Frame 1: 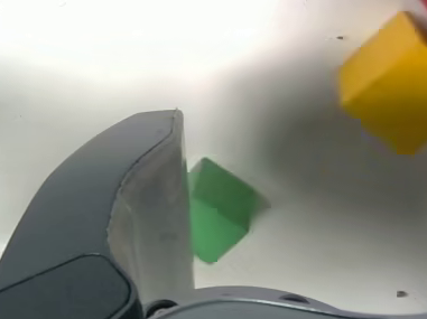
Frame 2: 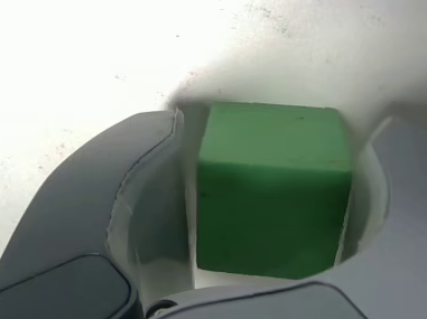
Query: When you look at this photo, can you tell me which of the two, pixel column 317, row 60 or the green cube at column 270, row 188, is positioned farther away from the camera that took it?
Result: Pixel column 317, row 60, I'd say.
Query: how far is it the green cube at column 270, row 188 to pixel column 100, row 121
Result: About 7.3 centimeters, straight-line.
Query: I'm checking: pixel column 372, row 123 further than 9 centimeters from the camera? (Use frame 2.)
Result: Yes.
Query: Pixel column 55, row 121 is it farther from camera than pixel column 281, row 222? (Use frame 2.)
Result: Yes.
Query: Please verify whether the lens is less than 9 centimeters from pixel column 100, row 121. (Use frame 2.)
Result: No.
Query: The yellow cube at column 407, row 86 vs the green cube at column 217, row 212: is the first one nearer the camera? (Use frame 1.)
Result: Yes.
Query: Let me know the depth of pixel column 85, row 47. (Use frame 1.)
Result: Depth: 24.1 centimeters.
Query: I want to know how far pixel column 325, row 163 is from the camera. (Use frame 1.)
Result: Close to 26.1 centimeters.
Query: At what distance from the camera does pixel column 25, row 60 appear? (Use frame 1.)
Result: Its depth is about 25.2 centimeters.
